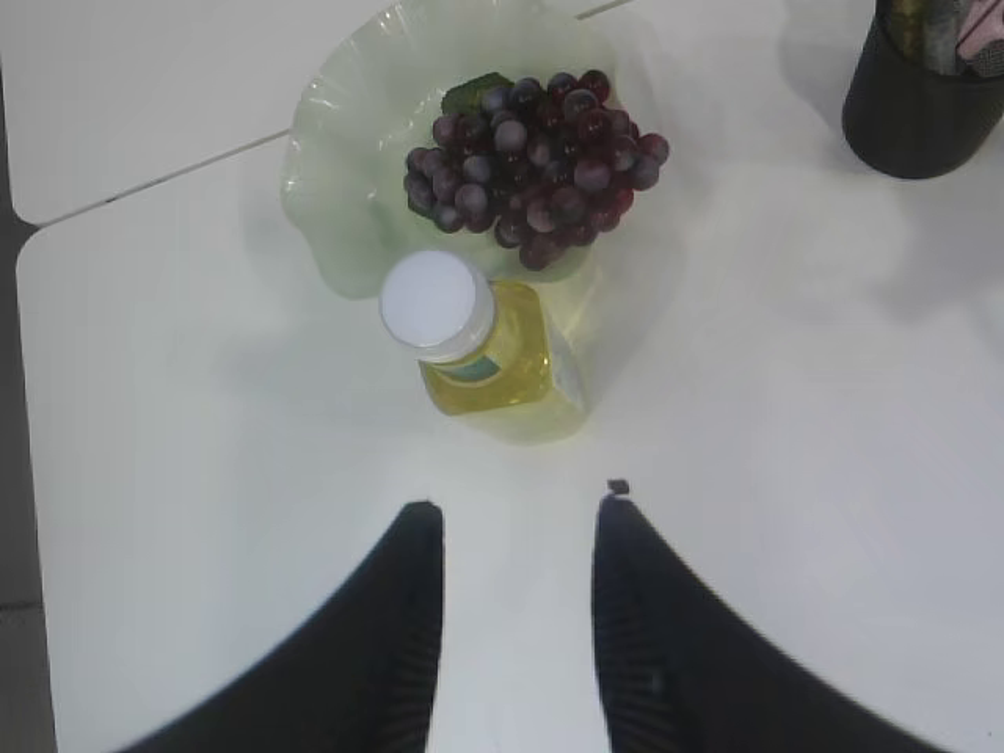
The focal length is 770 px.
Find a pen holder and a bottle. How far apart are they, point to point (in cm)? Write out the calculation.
Pen holder: at (915, 121), depth ≈ 40.0 cm
Bottle: at (496, 364), depth ≈ 32.3 cm
Offset across the image ≈ 24.8 cm
Depth offset = 40.0 - 32.3 = 7.7 cm
Distance = √(offset across the image² + depth offset²) = √(24.8² + 7.7²) = 26.0 cm
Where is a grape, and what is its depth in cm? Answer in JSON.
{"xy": [590, 171], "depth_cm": 39.2}
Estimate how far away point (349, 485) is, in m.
0.49
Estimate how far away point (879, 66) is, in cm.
39.3
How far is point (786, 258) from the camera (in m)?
0.46
